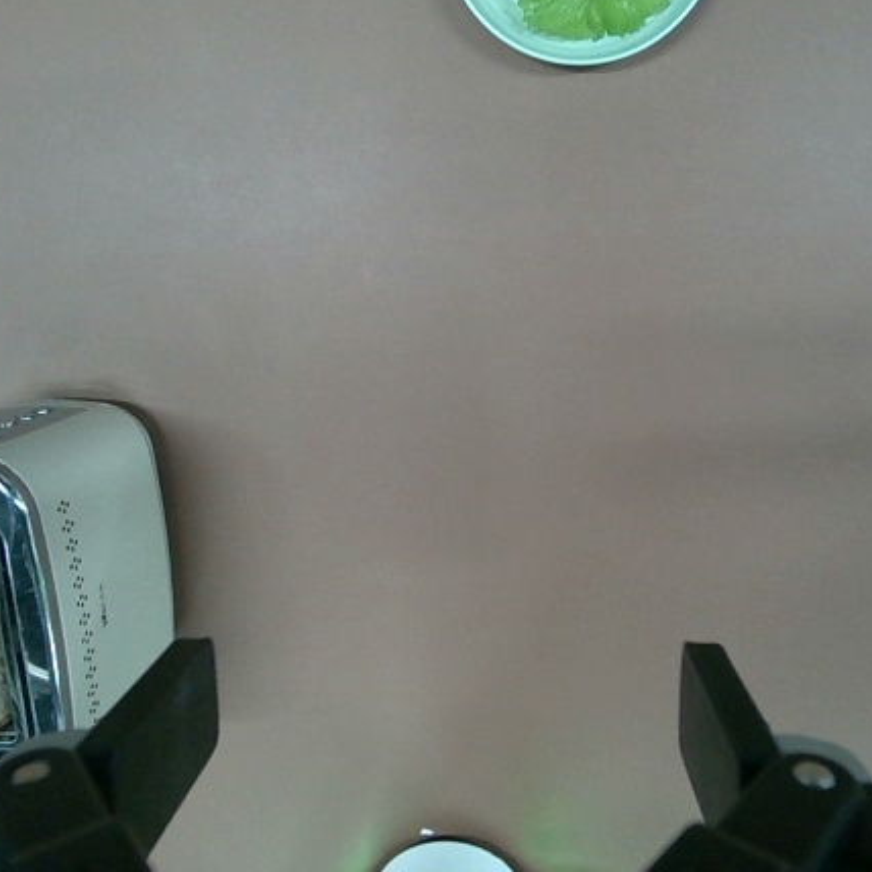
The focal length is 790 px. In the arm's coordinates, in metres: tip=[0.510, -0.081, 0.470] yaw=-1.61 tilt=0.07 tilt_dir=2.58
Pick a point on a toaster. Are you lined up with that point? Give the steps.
Toaster: at (35, 494)
Where the gripper would land: (505, 382)
Offset right in the image ≈ -0.288 m
Offset up in the image ≈ -0.042 m
Image right, in the arm's axes = (cos(yaw), sin(yaw)) = (cos(-1.61), sin(-1.61)) = (-0.039, -0.999)
Image up, in the arm's axes = (-sin(yaw), cos(yaw)) = (0.999, -0.039)
Move = offset right × image right + offset up × image up = -0.288 × (-0.039, -0.999) + (-0.042) × (0.999, -0.039) = (-0.031, 0.289) m
Target = tip + move = (0.510, -0.081) + (-0.031, 0.289) = (0.479, 0.208) m
Length of the move = √((-0.031)² + 0.289²) = 0.291 m
Lined up (within 0.02 m)? 0.291 ≥ 0.02, so no
